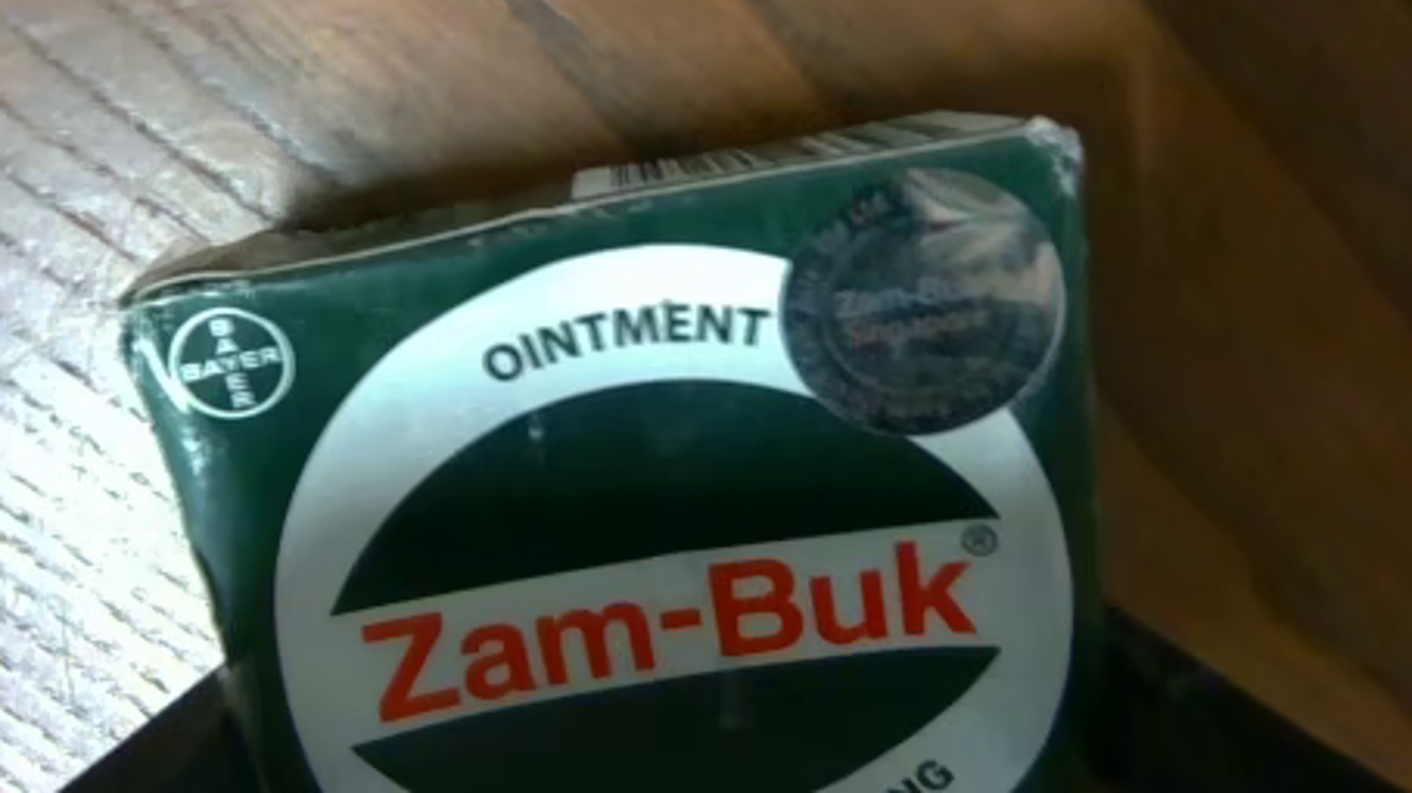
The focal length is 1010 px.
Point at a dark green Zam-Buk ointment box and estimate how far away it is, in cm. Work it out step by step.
Location: (629, 446)
Edge pixels: (187, 531), (1091, 492)
Size in pixels = √((1091 - 187)² + (531 - 492)²) = 905 px
True size ≈ 6.2 cm
Depth = focal length · true size / size in pixels = 1010 · 6.2 / 905 = 6.9 cm
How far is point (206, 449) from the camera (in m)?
0.067
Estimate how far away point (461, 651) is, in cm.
6.9
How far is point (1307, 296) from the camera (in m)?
0.089
